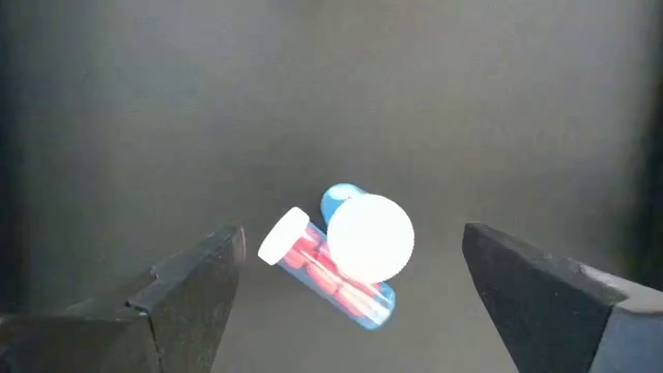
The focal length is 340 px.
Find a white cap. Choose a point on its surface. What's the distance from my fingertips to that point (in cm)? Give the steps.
Where the fingertips would meet: pixel (361, 242), depth ≈ 10.9 cm
White cap: pixel (369, 229), depth ≈ 11.8 cm
Forward = object depth - fingertip depth = 11.8 - 10.9 = 0.9 cm
Right of the fingertips ≈ 0.4 cm
Down from the fingertips ≈ -0.3 cm
Distance = √(forward² + right² + down²) = √(0.9² + 0.4² + (-0.3)²) = 1.0 cm
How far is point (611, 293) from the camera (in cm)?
6.5
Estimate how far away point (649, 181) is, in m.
0.19
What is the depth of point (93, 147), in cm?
15.1
